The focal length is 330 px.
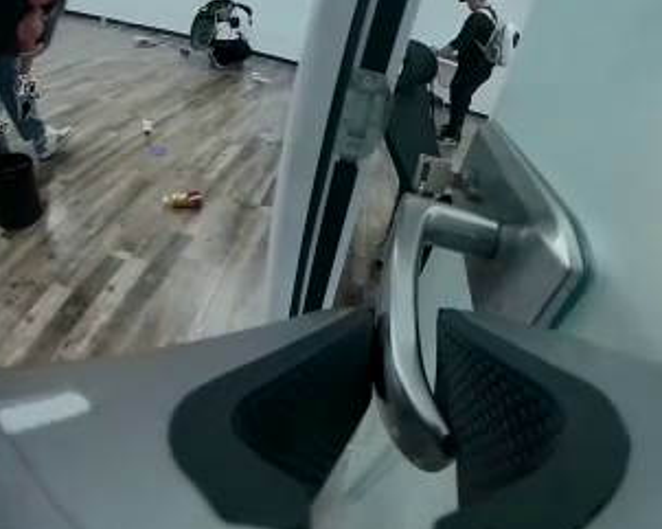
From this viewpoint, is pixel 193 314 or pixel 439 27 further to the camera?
pixel 439 27

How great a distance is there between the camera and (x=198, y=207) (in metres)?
1.698

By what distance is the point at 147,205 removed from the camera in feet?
5.294

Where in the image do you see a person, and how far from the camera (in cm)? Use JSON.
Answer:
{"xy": [472, 51], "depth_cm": 229.3}

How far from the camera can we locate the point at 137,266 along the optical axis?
4.450ft

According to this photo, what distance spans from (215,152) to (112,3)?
3.916 metres

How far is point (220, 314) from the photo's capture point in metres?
1.313

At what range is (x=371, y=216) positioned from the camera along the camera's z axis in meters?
1.865

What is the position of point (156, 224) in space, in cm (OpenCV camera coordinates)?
(-81.8, -14.4, 154.3)

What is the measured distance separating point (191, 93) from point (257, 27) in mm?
1669

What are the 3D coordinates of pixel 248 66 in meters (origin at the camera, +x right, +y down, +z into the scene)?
(-1.097, -2.277, 3.548)

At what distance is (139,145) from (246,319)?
1405 mm

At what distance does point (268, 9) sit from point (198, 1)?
0.994 metres

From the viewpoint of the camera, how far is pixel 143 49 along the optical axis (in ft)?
10.588

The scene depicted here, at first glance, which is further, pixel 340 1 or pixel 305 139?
pixel 305 139

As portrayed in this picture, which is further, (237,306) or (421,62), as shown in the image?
(237,306)

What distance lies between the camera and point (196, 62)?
3288 millimetres

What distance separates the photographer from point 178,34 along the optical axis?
3655mm
